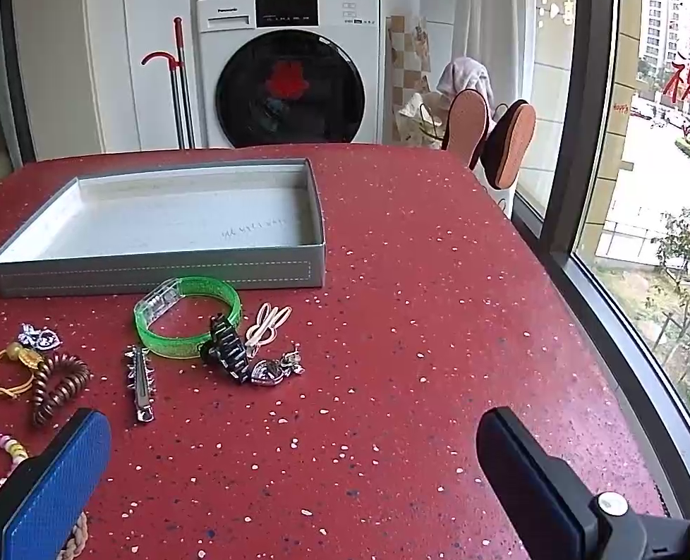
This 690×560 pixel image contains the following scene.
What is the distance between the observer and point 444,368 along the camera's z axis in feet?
0.86

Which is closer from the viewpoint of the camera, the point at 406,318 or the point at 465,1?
the point at 406,318

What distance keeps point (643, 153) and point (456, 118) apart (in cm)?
59.7

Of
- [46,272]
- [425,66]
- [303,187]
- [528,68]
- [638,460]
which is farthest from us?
[425,66]

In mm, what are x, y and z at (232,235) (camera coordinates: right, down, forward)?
(-103, -42, 389)

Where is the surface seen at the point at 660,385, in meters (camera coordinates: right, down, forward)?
(0.683, 0.215, 0.729)

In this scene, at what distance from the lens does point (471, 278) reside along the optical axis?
351mm

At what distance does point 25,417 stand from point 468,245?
383mm

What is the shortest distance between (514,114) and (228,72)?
894 mm

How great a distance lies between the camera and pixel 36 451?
183mm

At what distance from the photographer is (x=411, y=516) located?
17.9cm

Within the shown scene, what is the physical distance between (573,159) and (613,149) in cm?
14.5

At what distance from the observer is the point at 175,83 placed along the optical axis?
3.612ft

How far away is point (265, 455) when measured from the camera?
0.20m

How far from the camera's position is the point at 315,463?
20.2 centimetres

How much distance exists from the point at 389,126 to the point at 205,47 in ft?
2.25

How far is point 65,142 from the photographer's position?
3.541 ft

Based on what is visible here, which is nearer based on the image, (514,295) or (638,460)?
(638,460)

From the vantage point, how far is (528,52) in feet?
3.45

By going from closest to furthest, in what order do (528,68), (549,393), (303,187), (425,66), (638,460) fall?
(638,460), (549,393), (303,187), (528,68), (425,66)

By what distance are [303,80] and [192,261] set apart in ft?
3.87

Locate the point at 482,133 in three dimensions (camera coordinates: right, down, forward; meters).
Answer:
(0.345, -0.356, 0.988)

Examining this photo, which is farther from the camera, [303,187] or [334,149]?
[334,149]
